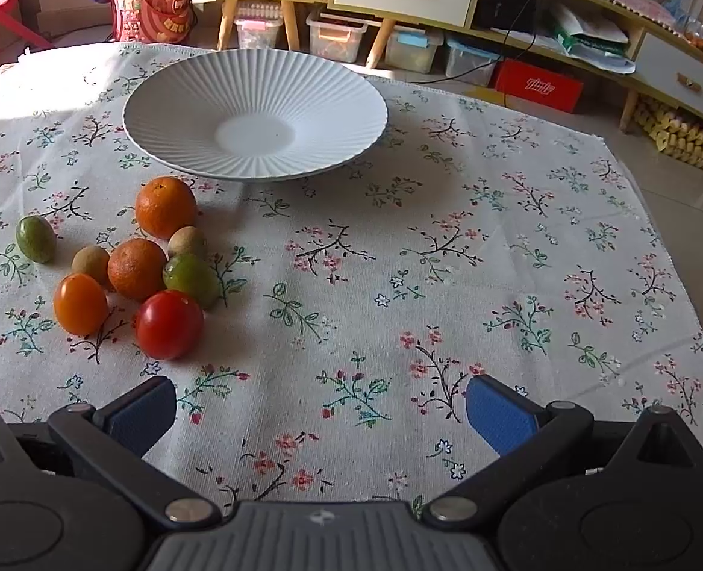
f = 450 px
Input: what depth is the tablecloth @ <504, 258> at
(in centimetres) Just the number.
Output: 32.0
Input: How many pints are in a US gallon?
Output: There are eight pints in a US gallon.
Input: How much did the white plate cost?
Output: I can't tell the plate's price from a photo.
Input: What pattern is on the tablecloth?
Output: It has a pattern of small flowers and leafy sprigs.
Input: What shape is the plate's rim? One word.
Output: Round
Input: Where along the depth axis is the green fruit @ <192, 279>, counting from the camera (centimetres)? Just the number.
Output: 23.6
